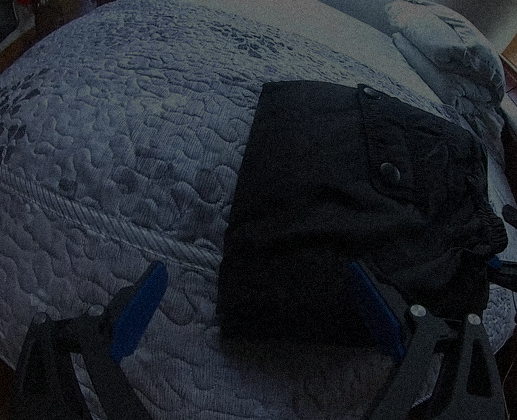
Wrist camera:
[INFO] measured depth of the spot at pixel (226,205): 18.9 cm
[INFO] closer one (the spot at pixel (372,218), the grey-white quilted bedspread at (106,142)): The spot at pixel (372,218)
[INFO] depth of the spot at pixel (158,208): 17.0 cm
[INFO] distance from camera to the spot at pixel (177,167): 18.7 cm
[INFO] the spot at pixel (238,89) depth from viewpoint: 26.3 cm
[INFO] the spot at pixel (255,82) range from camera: 28.1 cm
